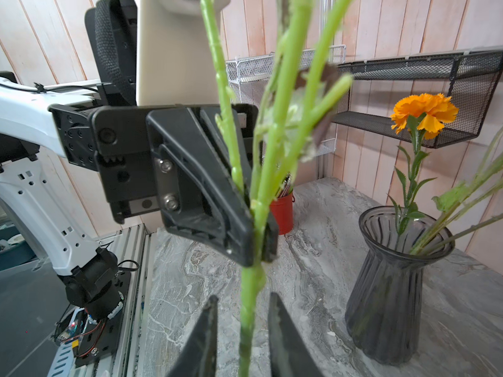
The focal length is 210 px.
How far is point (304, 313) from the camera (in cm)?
41.2
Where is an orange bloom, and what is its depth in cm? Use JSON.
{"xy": [436, 106], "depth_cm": 27.6}
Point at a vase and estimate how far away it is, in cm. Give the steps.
Pixel: (384, 303)
Opposite edges: (373, 358), (409, 224)
Size in pixels = √((409 − 373)² + (358 − 224)²) = 139 px
Physical size ≈ 20.4 cm
Distance from the camera = focal length × physical size / size in pixels = 210 × 20.4 / 139 = 30.8 cm
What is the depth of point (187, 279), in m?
0.53
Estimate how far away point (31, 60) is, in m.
0.51
